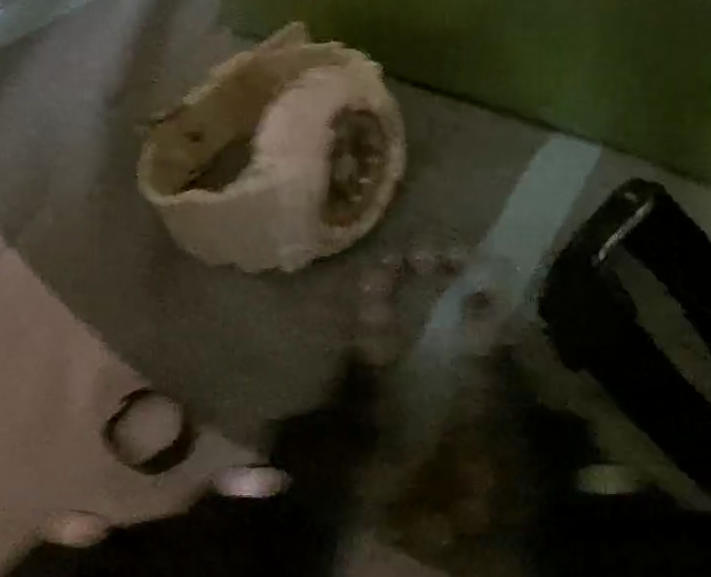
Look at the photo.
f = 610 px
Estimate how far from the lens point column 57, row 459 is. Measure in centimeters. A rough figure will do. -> Approximately 12 centimeters
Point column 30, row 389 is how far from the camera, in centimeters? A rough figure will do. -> Approximately 13 centimeters
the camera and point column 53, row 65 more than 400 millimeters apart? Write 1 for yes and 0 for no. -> 0
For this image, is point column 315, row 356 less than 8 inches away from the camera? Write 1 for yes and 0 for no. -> 1
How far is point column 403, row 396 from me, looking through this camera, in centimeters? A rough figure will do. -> Approximately 12 centimeters
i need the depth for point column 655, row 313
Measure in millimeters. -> Approximately 126 millimeters
